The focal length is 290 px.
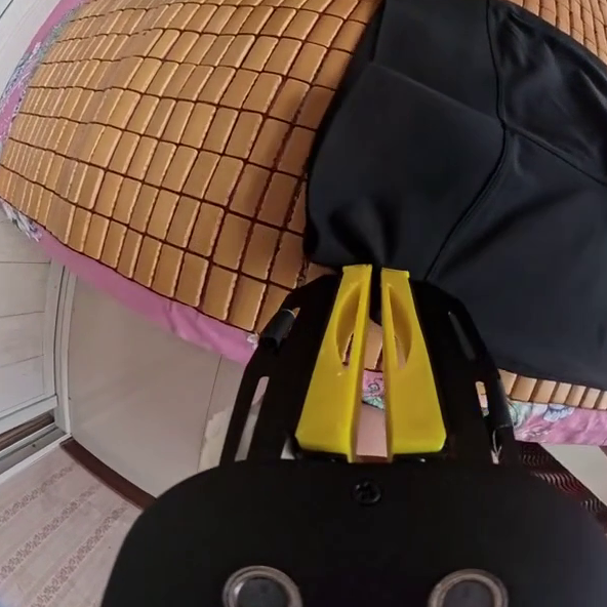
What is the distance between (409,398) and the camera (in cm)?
7.0

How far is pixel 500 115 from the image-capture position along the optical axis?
0.17 m

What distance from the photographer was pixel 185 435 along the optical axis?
0.89 metres

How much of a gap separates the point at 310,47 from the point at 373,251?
7.72 inches

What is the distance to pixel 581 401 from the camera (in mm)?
193

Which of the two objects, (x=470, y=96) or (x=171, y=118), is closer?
(x=470, y=96)

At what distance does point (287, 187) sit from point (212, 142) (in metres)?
0.08

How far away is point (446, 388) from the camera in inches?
2.72

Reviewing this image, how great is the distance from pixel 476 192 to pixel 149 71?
1.122 ft

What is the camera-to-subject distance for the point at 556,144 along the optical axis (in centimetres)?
16.1

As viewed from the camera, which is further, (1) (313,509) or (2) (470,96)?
(2) (470,96)

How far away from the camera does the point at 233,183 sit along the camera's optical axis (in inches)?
8.65

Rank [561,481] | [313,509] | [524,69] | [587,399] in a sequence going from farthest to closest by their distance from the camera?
1. [561,481]
2. [587,399]
3. [524,69]
4. [313,509]

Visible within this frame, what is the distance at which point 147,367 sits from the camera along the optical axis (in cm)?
87.9

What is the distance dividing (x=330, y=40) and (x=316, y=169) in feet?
0.44

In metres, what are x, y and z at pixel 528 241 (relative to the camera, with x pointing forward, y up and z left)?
(0.176, 0.046, -0.176)

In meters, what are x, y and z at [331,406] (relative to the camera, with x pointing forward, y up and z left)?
(0.072, -0.026, -0.006)

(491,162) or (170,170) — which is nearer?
(491,162)

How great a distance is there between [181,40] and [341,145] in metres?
0.23

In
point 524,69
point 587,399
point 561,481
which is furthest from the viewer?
point 561,481

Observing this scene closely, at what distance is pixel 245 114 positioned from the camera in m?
0.21

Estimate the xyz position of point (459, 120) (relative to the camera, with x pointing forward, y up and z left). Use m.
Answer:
(0.175, 0.146, -0.119)

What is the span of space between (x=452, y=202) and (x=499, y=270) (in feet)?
0.21
